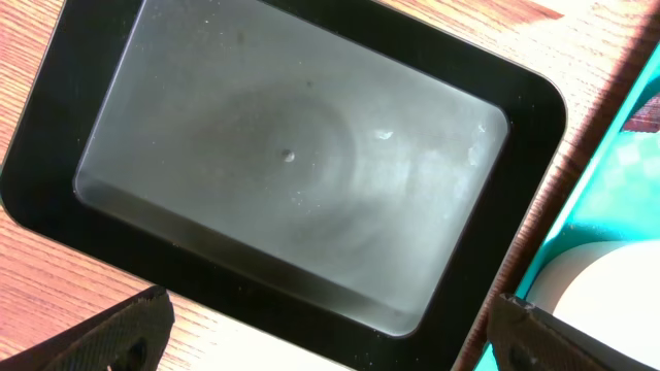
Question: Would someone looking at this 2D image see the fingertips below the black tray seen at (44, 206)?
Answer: Yes.

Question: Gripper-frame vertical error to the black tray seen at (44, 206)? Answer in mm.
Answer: Down 27 millimeters.

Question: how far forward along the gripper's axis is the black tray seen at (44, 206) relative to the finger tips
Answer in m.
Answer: Roughly 0.104 meters.

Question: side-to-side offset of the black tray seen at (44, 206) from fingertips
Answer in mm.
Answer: Left 173 millimeters.

